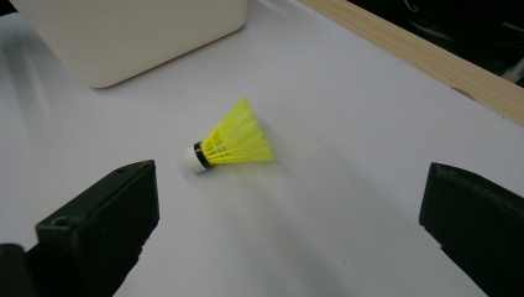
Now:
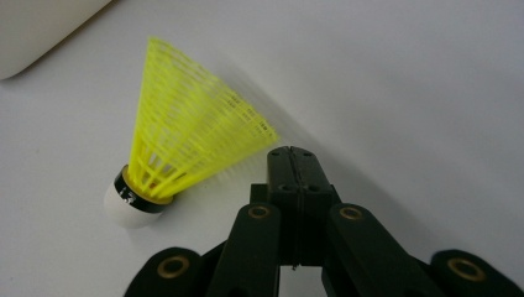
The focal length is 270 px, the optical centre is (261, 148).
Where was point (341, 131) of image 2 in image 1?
[287, 131]
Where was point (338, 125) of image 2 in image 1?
[286, 129]
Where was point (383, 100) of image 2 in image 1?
[307, 121]
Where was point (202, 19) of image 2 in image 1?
[223, 76]
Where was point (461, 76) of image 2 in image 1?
[339, 115]
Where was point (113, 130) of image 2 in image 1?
[168, 121]
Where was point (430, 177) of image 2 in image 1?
[322, 151]
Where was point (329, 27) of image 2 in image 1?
[286, 89]
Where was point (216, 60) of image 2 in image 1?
[230, 95]
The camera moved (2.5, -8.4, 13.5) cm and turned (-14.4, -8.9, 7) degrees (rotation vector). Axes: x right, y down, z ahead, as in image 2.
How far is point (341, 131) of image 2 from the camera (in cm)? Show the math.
Match in image 1: (287, 131)
Lens distortion: small
With the camera's turn undone = (287, 131) rotated by (14.4, 8.9, -7) degrees = (326, 53)
Disparity in y = 53 - 131 = -78 px
Pixels from centre = 53 - 148 = -95 px
Depth = (focal length * move down - pixels from centre * move ahead) / disparity = (270 * (-8.4) - (-95) * 13.5) / (-78) = (-2268 - (-1282.5)) / (-78) = -985.5 / (-78) = 12.6 cm
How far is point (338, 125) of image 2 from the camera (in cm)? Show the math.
Match in image 1: (286, 129)
Lens distortion: small
With the camera's turn undone = (286, 129) rotated by (14.4, 8.9, -7) degrees = (325, 51)
Disparity in y = 51 - 125 = -74 px
Pixels from centre = 51 - 148 = -97 px
Depth = (focal length * move down - pixels from centre * move ahead) / disparity = (270 * (-8.4) - (-97) * 13.5) / (-74) = (-2268 - (-1309.5)) / (-74) = -958.5 / (-74) = 13.0 cm
